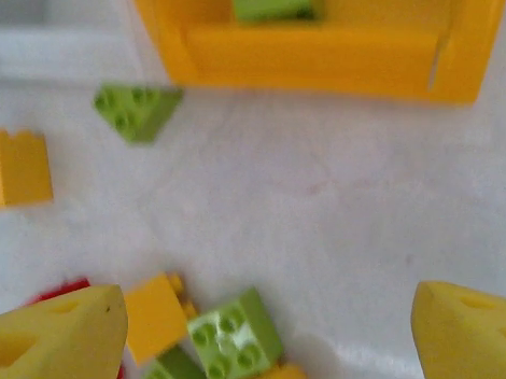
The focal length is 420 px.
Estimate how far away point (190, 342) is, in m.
0.21
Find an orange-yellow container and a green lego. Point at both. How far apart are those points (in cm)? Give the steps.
Orange-yellow container: at (309, 59), depth ≈ 15.3 cm
Green lego: at (235, 336), depth ≈ 18.6 cm
Difference in the image plane ≈ 11.9 cm
Depth difference = 18.6 − 15.3 = 3.3 cm
Total distance = √(difference in the image plane² + depth difference²) = √(11.9² + 3.3²) = 12.3 cm
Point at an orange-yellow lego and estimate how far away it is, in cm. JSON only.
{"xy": [155, 318], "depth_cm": 19.7}
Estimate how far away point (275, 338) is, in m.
0.19
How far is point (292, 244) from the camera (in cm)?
19.6
